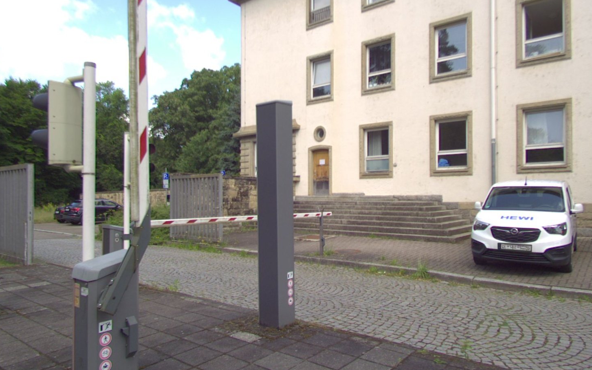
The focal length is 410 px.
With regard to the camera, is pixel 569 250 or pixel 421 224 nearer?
pixel 569 250

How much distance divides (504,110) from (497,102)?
0.36 metres

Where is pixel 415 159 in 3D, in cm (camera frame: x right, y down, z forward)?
(467, -97, 1598)

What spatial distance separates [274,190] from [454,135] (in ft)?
57.7

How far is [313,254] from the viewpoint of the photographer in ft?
34.2

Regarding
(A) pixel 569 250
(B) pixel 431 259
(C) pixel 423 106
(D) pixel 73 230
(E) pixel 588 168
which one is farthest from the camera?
(D) pixel 73 230

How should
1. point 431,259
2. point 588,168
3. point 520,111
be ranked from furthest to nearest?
point 520,111
point 588,168
point 431,259

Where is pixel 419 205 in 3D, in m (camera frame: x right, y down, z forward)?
(4.21, 0.68, 13.92)

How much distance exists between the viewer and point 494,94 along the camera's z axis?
1416 cm

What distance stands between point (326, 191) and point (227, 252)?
25.1ft

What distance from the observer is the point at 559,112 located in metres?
13.2

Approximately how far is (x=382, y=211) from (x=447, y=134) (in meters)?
7.71

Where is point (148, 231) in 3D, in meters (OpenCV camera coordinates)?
(-5.37, 1.65, 14.76)

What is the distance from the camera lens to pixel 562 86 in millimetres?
13051

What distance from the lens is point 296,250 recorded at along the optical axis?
11.2m

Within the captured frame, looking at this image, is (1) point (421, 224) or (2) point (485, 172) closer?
(1) point (421, 224)

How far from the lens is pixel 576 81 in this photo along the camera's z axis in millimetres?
12824

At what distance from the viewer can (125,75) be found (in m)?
2.49

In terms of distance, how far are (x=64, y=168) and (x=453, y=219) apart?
55552 millimetres

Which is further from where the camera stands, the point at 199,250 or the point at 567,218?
the point at 199,250

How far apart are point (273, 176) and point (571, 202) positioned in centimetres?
837

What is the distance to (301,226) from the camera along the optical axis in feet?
50.0

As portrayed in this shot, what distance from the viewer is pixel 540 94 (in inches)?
527
